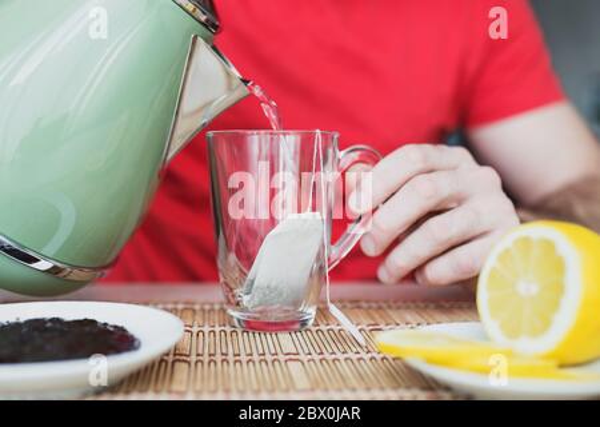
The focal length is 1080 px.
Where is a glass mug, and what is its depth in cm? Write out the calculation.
Position in the image: (279, 222)
Endpoints: (268, 328), (287, 131)
Span in the image = √((287 − 268)² + (328 − 131)²) = 198 px
Real span ≈ 11.0 cm
Distance = focal length × real span / span in the image = 1080 × 11.0 / 198 = 60.0 cm
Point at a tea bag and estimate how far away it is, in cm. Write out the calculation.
Position in the image: (286, 262)
Endpoints: (256, 307), (314, 212)
Span in the image = √((314 − 256)² + (307 − 212)²) = 111 px
Real span ≈ 6.2 cm
Distance = focal length × real span / span in the image = 1080 × 6.2 / 111 = 60.3 cm
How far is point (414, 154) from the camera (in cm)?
68.3
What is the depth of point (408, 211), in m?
0.67
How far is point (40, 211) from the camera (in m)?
0.59
